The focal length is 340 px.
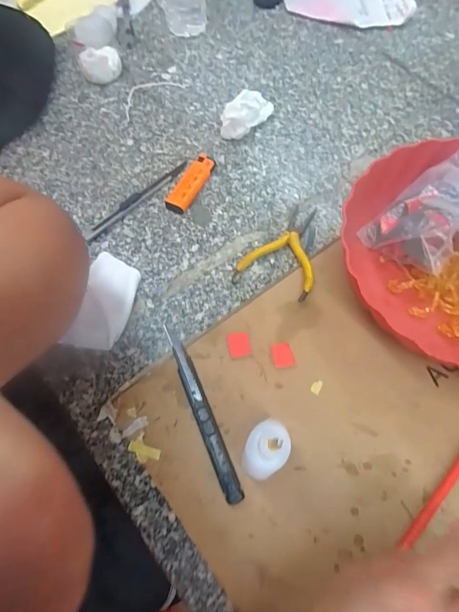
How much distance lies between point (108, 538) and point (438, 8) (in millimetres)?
872

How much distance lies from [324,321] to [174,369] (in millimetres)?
147

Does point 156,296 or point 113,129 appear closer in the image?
point 156,296

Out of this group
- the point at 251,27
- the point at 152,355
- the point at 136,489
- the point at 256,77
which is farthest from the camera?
the point at 251,27

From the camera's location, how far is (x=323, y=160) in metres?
0.43

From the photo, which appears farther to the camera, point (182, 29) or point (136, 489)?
point (182, 29)

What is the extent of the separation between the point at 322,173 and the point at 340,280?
15.1 centimetres

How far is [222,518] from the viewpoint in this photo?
0.25 metres

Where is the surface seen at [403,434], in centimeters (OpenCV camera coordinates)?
(14.7, 11.1, 27.1)

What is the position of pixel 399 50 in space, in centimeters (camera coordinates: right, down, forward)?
(24.3, -35.9, 52.4)

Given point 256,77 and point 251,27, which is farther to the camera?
point 251,27

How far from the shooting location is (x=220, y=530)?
0.802 ft

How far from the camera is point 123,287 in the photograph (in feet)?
1.12

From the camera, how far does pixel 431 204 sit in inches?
13.15

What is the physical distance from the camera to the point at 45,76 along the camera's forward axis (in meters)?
0.49

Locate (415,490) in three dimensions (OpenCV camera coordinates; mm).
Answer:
(148, 148, 249)

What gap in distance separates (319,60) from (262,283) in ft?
1.21

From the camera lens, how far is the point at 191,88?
0.49 metres

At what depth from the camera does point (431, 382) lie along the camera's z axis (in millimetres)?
291

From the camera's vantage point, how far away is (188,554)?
0.783 feet

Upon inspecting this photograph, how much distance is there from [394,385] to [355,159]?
279 millimetres

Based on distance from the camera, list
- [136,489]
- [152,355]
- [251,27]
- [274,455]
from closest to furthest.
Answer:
[274,455], [136,489], [152,355], [251,27]

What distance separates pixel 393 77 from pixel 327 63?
0.301ft
